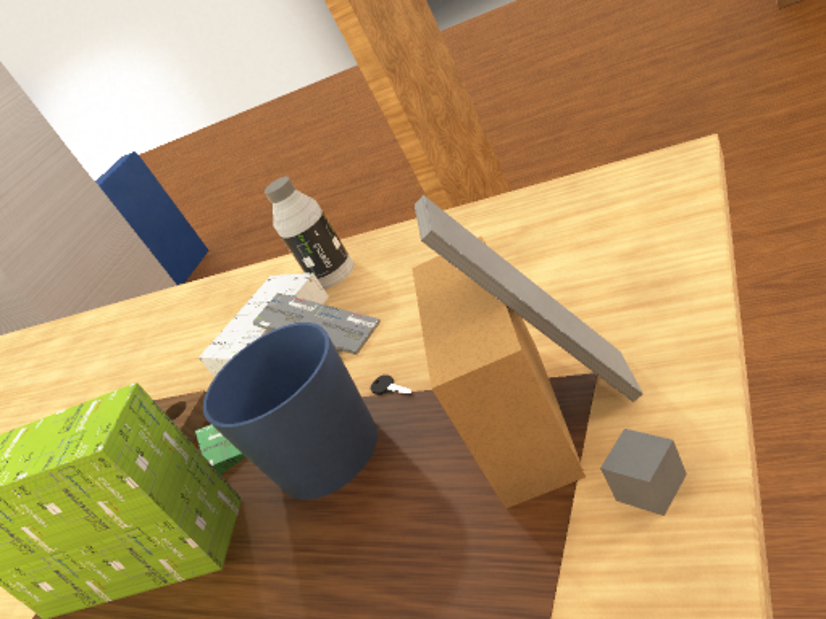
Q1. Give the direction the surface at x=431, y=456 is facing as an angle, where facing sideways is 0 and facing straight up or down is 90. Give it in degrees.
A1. 90 deg

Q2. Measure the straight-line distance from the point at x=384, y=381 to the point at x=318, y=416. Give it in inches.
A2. 4.7 inches

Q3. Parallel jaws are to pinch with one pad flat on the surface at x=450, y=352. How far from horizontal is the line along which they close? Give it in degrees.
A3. 90 deg

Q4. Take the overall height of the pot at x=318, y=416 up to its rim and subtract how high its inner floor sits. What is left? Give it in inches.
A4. 3.5 inches

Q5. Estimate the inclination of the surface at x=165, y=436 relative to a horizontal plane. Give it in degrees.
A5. 90 deg

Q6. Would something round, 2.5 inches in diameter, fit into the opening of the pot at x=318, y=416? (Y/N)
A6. Y

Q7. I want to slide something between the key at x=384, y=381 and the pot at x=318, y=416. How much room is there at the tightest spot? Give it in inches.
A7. 0.8 inches

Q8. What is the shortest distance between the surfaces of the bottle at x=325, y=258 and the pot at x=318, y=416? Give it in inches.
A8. 8.4 inches

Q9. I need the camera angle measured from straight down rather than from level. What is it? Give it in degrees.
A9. 59 deg

